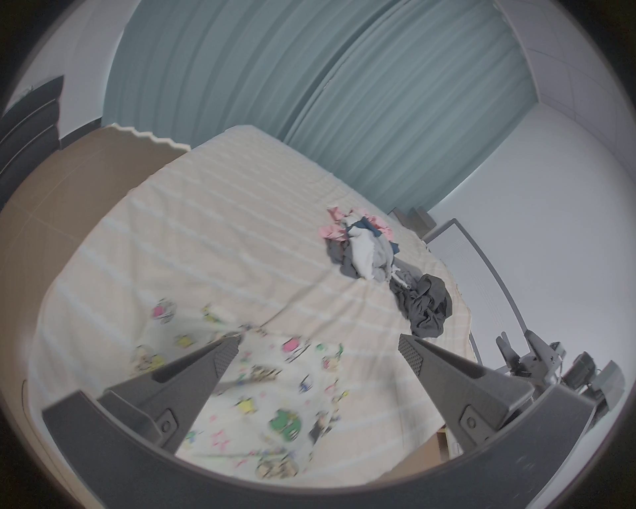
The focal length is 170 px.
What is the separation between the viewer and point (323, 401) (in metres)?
0.220

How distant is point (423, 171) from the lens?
1.419 m

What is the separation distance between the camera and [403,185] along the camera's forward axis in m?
1.529

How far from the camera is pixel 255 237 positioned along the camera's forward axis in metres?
0.397

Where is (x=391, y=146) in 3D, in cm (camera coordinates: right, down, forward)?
(61.7, -90.0, 122.5)

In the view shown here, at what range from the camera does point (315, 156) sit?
1.259m

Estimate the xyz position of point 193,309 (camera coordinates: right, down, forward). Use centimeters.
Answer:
(-18.1, 7.9, 21.1)

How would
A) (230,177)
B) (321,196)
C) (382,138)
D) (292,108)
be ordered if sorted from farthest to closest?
(382,138) > (292,108) > (321,196) > (230,177)

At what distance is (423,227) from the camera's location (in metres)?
1.746

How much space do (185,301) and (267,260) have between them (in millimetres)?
188

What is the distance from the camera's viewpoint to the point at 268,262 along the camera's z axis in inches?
14.72

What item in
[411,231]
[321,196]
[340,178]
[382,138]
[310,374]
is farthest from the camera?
[411,231]

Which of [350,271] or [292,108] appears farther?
[292,108]

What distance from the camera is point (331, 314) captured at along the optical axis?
0.388 metres

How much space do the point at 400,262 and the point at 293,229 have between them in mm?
535

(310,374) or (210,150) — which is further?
(210,150)

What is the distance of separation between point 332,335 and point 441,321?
63.0 centimetres

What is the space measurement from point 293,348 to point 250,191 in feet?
1.491

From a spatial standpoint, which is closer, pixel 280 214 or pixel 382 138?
pixel 280 214

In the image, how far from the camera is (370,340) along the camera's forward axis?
40.7cm

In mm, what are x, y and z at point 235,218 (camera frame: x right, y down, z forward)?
(-202, -88, 392)

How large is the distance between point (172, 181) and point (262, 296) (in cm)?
37.3

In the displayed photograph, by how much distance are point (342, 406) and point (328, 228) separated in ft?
1.675
